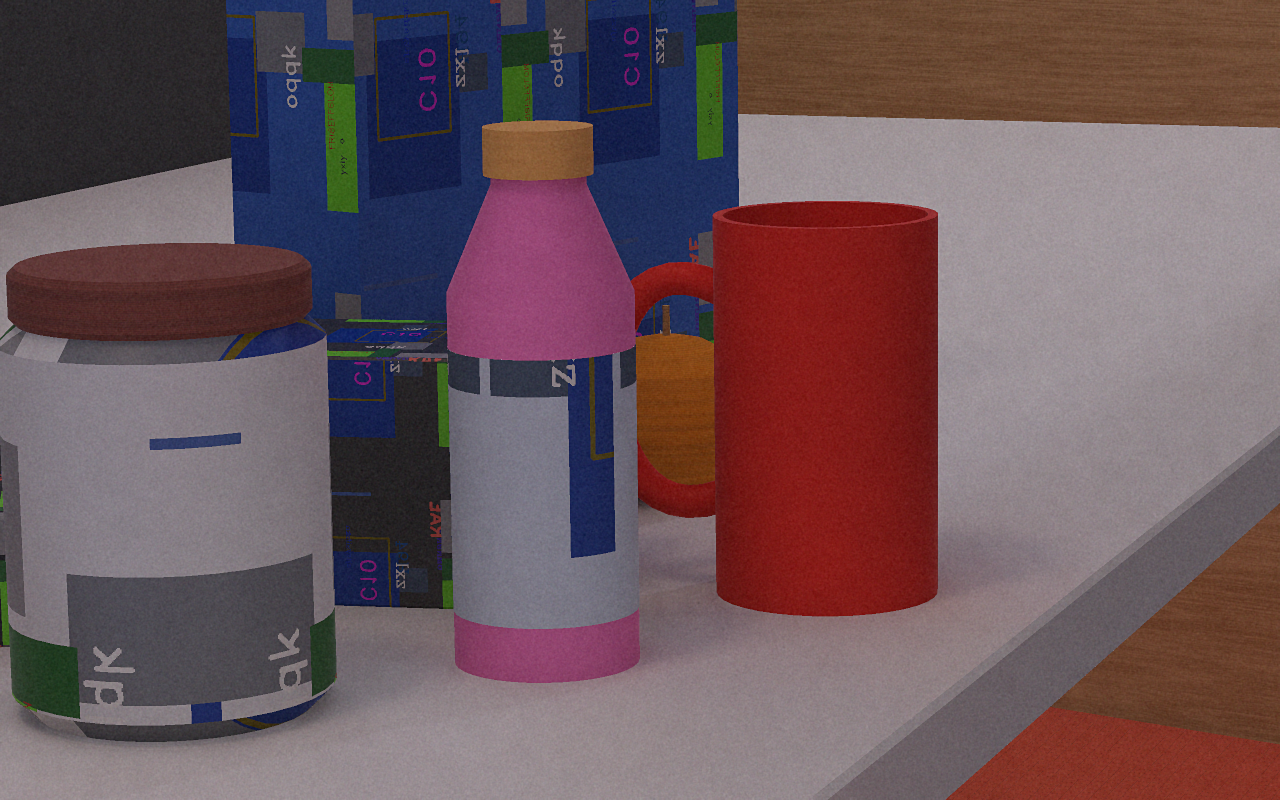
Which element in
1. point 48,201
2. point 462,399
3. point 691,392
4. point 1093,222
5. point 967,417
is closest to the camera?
point 462,399

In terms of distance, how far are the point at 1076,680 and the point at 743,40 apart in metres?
3.23

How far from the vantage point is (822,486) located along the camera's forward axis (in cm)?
100.1

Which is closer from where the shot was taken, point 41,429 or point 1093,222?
point 41,429

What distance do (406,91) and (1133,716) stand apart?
120.20 inches

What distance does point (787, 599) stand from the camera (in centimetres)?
101.0

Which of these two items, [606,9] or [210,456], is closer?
[210,456]

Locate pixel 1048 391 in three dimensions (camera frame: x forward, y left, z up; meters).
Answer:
(1.370, -0.161, 0.003)

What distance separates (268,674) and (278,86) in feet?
0.91

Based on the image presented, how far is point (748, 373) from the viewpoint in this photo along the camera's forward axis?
100.5cm

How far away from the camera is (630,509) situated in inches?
37.22

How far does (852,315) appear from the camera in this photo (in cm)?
99.3

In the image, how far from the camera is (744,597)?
1019mm

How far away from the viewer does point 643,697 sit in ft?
3.02

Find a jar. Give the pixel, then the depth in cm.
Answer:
(166, 490), 86.8 cm

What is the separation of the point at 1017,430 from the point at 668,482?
0.28 m

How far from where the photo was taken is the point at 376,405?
1.02 metres

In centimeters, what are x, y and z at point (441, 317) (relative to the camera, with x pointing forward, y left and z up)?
(112.9, 6.5, 2.7)
